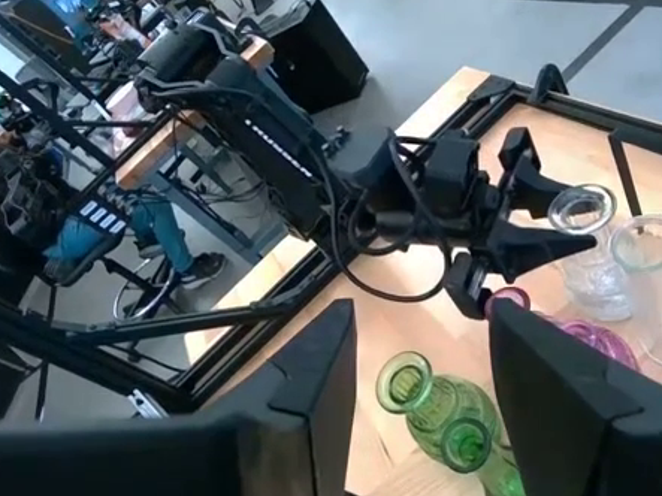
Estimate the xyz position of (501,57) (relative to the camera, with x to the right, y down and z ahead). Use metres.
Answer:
(0.811, -0.904, 2.228)

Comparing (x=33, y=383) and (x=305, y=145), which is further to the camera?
(x=33, y=383)

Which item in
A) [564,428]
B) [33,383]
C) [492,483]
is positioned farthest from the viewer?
[33,383]

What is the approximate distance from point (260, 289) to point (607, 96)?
5.166 ft

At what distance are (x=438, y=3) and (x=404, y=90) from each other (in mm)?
800

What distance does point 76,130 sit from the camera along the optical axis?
74.90 inches

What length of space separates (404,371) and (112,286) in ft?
10.163

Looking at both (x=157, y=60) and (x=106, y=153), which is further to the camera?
(x=106, y=153)

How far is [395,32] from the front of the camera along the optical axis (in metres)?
3.060

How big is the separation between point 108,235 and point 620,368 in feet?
7.550

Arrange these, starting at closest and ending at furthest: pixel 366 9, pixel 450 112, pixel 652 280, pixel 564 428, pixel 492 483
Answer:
1. pixel 564 428
2. pixel 652 280
3. pixel 492 483
4. pixel 450 112
5. pixel 366 9

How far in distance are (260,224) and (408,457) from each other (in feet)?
6.520

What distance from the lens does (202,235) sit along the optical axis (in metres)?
2.833

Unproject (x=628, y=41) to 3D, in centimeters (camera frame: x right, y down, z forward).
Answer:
(118.3, -82.3, 181.7)

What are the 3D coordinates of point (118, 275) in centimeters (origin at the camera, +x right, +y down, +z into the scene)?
(-128.2, 16.7, 306.2)

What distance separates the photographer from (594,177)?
583 millimetres

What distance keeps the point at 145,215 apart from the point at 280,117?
2.025 metres

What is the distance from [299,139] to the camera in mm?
492

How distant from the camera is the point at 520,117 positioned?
0.727 m

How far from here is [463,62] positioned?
2.403 metres

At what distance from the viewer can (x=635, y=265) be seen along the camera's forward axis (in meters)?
0.303

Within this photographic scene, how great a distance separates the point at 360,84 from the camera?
9.425 feet
